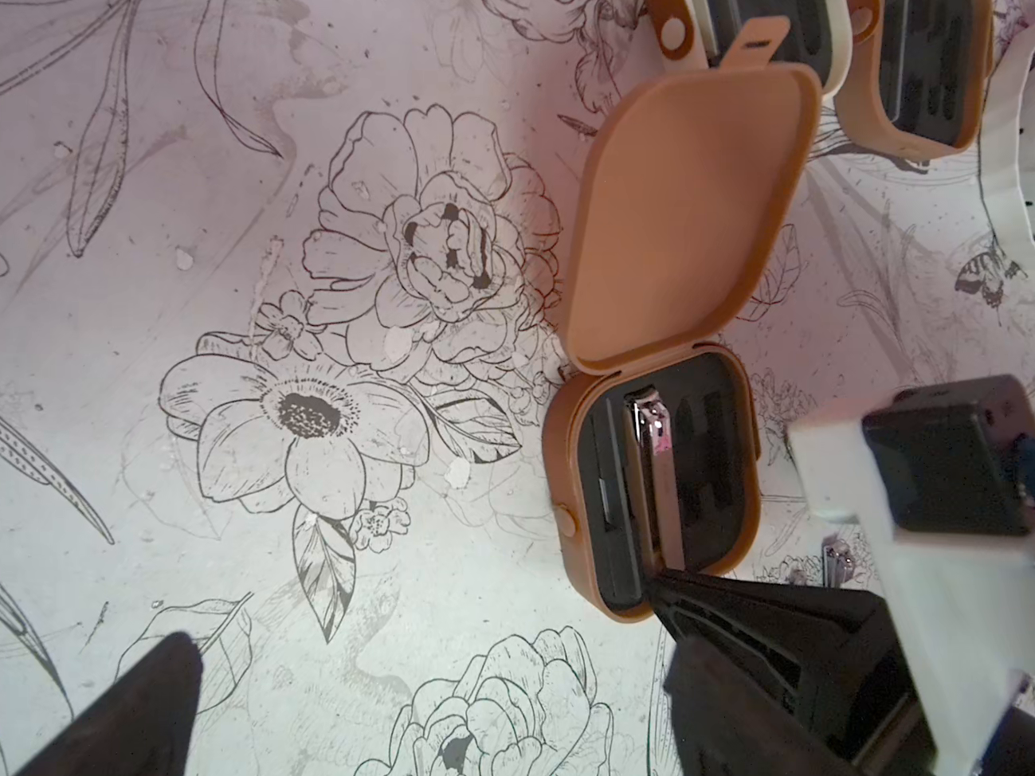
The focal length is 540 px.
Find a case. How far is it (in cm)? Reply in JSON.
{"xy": [700, 151], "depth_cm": 19.6}
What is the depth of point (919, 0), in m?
0.298
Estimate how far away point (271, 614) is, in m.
0.201
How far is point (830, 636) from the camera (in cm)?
18.1
